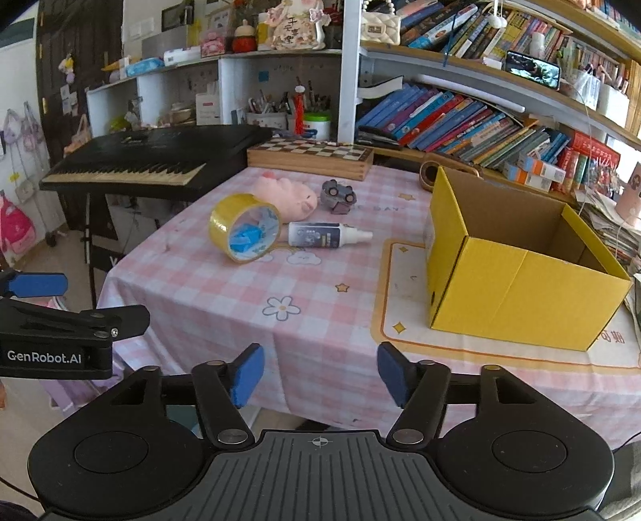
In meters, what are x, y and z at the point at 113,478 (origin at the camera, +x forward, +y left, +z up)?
(0.034, 0.037, -0.036)

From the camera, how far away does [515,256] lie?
0.743ft

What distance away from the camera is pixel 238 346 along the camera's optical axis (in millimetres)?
331

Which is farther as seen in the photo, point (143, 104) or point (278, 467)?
point (143, 104)

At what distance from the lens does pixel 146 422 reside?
5.3cm

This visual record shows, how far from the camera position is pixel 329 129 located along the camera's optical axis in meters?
0.810

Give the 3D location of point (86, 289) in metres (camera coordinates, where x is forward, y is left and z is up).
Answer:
(1.326, 1.348, -0.070)

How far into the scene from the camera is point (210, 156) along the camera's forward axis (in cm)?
65.3

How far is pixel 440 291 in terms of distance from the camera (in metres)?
0.284

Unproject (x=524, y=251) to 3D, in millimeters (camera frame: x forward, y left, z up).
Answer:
(221, -179, 23)

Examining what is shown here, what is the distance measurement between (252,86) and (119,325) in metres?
1.064

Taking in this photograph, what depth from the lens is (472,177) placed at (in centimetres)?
38.9

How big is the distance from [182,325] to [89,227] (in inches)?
43.85

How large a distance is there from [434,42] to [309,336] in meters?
0.778

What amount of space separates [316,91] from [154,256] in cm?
80.9

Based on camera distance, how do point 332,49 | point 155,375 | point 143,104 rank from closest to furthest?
point 155,375
point 332,49
point 143,104

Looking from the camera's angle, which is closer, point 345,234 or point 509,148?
point 345,234

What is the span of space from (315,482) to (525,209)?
19.43 inches

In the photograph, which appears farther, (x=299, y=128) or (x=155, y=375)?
(x=299, y=128)

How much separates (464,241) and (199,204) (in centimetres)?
46.0

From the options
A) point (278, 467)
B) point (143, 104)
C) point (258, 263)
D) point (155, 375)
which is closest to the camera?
point (278, 467)

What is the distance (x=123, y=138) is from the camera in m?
0.842

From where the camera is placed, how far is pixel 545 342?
276mm
